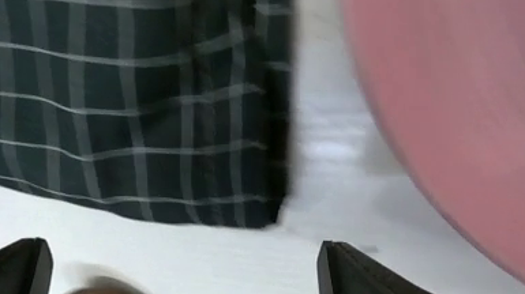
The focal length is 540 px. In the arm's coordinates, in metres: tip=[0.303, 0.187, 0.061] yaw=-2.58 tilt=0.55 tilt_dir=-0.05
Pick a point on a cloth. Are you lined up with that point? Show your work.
Cloth: at (64, 30)
Spot straight below the gripper: (223, 202)
Error right in the image ~ -0.056 m
Error up in the image ~ 0.047 m
Image right, in the arm's axes = (cos(yaw), sin(yaw)) = (cos(-2.58), sin(-2.58)) = (-0.846, -0.533)
Image up, in the arm's axes = (-sin(yaw), cos(yaw)) = (0.533, -0.846)
Move = error right * image right + error up * image up = -0.056 * (-0.846, -0.533) + 0.047 * (0.533, -0.846) = (0.072, -0.010) m
New position = tip + move = (0.303, 0.187) + (0.072, -0.010) = (0.375, 0.177) m
Length of the move = sqrt(0.072**2 + (-0.010)**2) = 0.073 m
Lined up (within 0.02 m)? 0.073 >= 0.02, so no
